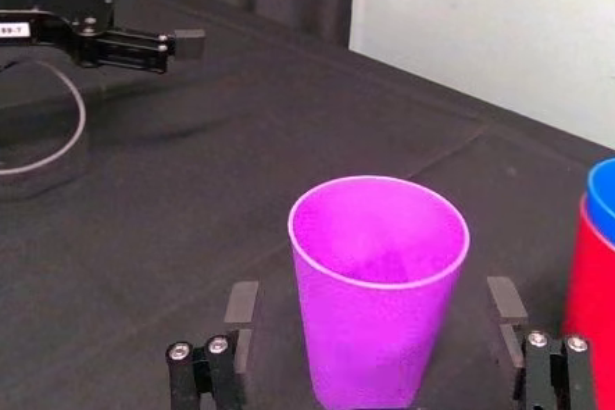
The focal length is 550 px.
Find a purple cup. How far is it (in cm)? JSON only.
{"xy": [379, 245], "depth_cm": 22.9}
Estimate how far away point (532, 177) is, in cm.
38.1
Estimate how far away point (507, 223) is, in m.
0.334
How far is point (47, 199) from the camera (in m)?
0.334
